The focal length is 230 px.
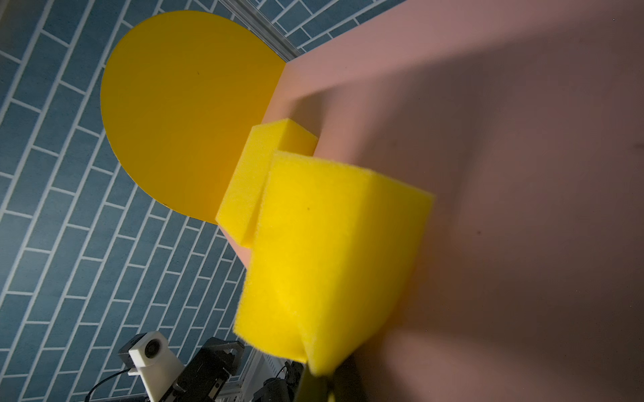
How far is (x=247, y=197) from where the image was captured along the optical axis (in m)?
0.16

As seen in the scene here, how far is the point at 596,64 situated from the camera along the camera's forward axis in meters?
0.07

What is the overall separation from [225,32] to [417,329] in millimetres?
295

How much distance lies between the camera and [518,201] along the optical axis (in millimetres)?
71

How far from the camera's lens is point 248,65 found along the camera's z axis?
25.3 cm

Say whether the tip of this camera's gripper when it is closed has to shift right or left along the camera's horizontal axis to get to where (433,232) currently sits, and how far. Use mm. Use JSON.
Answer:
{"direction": "right", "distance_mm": 41}

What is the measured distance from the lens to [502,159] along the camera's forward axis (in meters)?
0.08

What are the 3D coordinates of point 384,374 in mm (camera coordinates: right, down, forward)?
(21, 56, 83)

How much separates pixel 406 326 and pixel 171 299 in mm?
747

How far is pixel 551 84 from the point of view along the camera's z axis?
7.4 centimetres

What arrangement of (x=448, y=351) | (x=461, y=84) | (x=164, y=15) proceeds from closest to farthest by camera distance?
(x=448, y=351), (x=461, y=84), (x=164, y=15)

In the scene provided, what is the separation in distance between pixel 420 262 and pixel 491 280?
0.02 metres

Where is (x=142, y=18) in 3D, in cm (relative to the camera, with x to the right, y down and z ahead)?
(-38.6, -37.5, 47.2)

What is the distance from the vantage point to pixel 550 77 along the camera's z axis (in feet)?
0.24

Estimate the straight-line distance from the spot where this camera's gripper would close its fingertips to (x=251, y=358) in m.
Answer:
0.91

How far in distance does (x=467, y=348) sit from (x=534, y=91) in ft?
0.27

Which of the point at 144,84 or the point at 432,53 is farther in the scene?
the point at 144,84

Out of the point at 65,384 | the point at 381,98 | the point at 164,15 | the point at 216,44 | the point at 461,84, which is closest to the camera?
the point at 461,84

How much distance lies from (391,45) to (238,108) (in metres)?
0.18

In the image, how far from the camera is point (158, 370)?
0.967ft

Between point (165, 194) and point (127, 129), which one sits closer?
point (127, 129)

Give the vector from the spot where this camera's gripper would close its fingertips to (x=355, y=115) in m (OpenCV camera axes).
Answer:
(0.019, -0.107, 0.049)

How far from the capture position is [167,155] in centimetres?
23.1

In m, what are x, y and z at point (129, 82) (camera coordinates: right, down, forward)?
(-0.178, -0.108, 0.203)

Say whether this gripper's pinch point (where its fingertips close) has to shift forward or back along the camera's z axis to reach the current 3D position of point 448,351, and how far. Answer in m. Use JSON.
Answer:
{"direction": "back", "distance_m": 0.022}

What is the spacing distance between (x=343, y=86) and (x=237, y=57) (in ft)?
0.50

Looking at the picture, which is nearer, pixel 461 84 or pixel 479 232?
pixel 479 232
